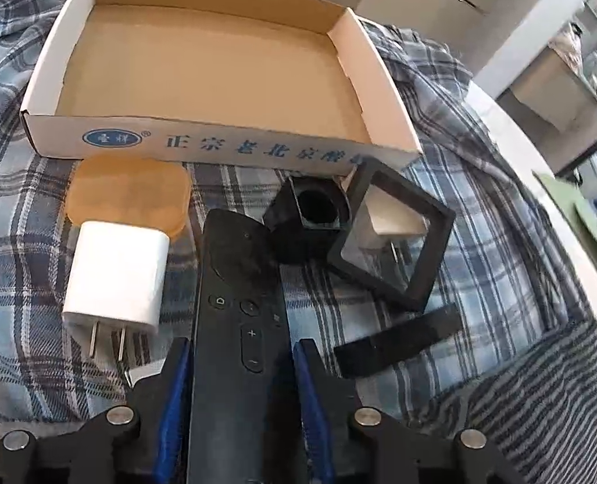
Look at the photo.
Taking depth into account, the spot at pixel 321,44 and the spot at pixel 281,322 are 0.287 m apart.
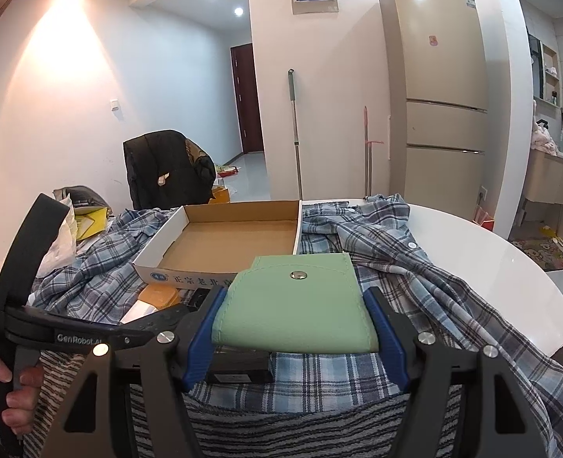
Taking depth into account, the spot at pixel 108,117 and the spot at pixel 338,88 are 1.901 m apart.
